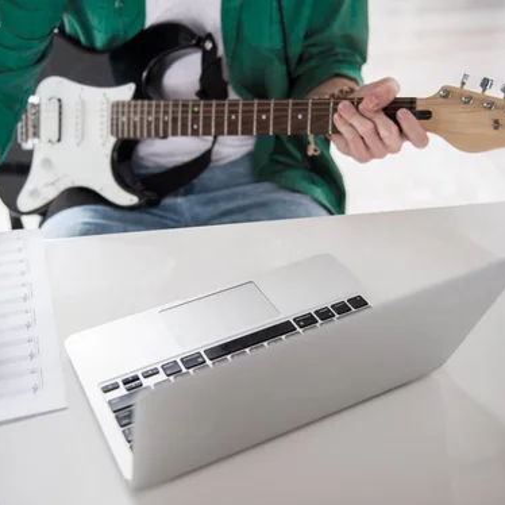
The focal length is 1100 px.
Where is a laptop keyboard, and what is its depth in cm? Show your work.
Pixel: (214, 359)
Edge pixels: (108, 403), (362, 297)
Apparent size = √((362 - 108)² + (403 - 297)²) = 275 px
True size ≈ 24.4 cm
Depth = focal length × true size / apparent size = 1100 × 24.4 / 275 = 97.6 cm
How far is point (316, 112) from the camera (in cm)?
130.1
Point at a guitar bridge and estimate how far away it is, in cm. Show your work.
Pixel: (30, 124)
Edge pixels: (24, 149), (35, 96)
Apparent size = √((35 - 24)² + (149 - 96)²) = 54 px
True size ≈ 7.2 cm
Depth = focal length × true size / apparent size = 1100 × 7.2 / 54 = 146.7 cm
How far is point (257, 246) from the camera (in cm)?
112.7
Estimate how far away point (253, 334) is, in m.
1.002
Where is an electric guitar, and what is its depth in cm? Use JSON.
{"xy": [123, 112], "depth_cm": 142.8}
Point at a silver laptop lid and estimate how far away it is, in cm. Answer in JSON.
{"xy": [309, 374], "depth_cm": 89.0}
